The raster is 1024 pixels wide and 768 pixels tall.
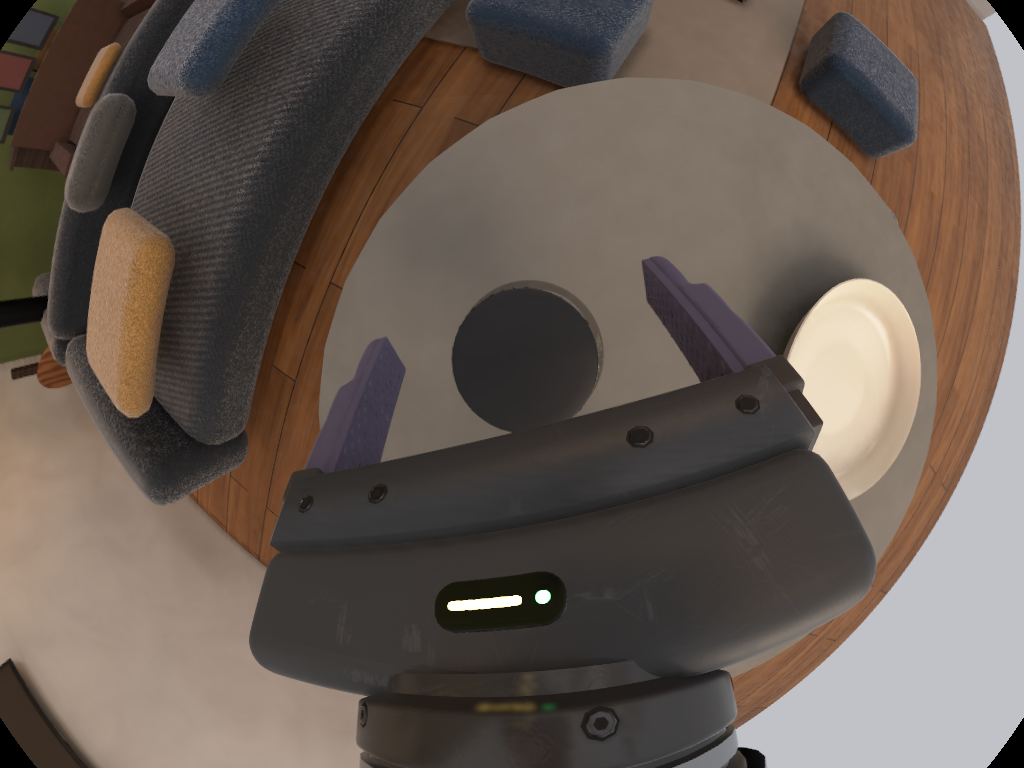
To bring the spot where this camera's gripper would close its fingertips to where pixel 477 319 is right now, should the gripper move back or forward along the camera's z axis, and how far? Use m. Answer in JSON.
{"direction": "forward", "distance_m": 0.035}

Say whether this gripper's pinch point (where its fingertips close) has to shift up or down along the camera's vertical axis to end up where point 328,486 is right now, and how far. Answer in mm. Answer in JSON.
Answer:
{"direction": "down", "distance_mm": 51}

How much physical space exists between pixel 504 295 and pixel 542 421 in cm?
6.8

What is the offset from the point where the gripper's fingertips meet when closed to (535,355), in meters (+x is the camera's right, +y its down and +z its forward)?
(0.011, 0.014, 0.035)

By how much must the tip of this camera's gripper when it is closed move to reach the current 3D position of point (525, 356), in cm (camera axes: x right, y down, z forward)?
(0.6, 1.4, 3.6)

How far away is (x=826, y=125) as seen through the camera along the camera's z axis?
71.4 centimetres

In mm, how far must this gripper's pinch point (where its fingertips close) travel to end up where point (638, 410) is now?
95

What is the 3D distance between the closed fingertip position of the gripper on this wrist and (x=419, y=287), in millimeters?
196

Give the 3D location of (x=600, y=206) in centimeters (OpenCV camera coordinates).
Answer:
(7.6, -15.2, 28.4)

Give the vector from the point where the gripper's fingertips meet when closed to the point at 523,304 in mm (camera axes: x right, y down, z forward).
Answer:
(4, -12, 31)

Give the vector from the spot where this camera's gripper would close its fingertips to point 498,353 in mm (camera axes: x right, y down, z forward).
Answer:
(-8, 13, 37)

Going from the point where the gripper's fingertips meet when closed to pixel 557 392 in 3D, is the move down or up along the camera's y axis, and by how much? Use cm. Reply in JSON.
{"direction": "down", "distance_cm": 3.2}

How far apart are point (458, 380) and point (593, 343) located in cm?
7.2

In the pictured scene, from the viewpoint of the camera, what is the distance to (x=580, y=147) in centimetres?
27.4

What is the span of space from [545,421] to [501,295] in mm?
69

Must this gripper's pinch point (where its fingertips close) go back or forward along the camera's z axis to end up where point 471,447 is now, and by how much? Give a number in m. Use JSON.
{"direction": "back", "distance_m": 0.081}

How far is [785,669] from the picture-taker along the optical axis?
1.151 m

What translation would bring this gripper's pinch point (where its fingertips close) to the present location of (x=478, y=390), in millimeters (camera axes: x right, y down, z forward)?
(-19, 32, 43)

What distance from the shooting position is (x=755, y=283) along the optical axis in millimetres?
277

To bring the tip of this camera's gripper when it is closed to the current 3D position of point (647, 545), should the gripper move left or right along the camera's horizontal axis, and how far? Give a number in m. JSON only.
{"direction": "right", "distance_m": 0.017}
